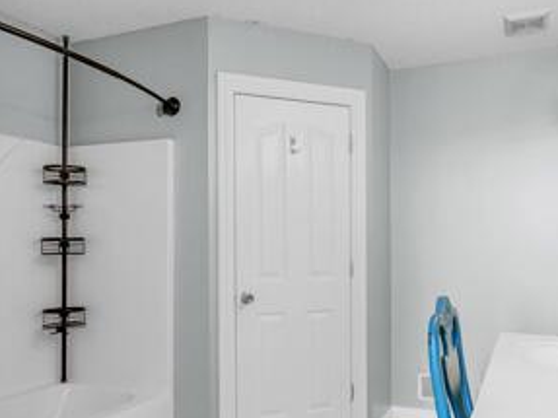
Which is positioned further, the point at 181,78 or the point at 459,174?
the point at 459,174

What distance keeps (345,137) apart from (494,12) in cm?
100

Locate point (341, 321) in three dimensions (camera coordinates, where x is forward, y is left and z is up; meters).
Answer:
(3.34, -0.36, -0.66)

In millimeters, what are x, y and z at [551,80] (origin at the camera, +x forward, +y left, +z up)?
(3589, -1657, 771)

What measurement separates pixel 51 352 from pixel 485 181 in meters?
2.83

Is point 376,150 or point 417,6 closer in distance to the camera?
point 417,6

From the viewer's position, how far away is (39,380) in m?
3.18

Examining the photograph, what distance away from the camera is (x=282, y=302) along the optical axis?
10.5ft

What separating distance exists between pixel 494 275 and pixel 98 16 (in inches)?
109

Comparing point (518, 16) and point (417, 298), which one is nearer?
point (518, 16)

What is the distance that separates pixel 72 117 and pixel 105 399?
1627 mm

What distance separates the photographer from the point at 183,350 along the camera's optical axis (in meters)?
3.09

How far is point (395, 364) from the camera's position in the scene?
383 centimetres

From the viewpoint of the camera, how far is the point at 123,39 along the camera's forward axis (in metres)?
3.37

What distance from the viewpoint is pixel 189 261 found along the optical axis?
123 inches

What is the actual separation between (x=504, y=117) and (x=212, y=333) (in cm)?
225

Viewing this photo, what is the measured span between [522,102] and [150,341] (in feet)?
8.71

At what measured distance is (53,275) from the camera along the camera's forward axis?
10.9ft

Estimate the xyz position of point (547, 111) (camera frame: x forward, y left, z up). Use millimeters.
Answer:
(3584, -1638, 584)

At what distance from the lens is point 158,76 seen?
3264 millimetres

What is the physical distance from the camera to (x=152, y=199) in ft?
10.4
